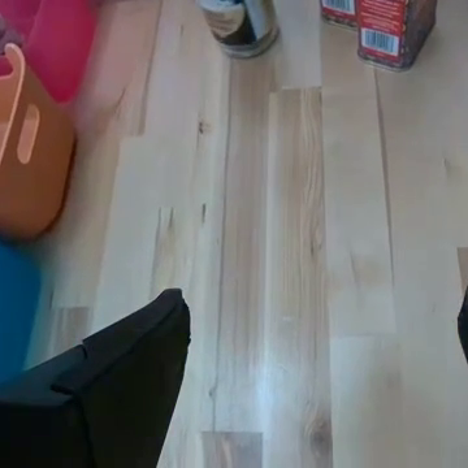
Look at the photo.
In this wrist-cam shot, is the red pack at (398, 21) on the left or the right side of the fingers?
right
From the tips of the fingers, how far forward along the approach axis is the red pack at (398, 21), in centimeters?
23.4
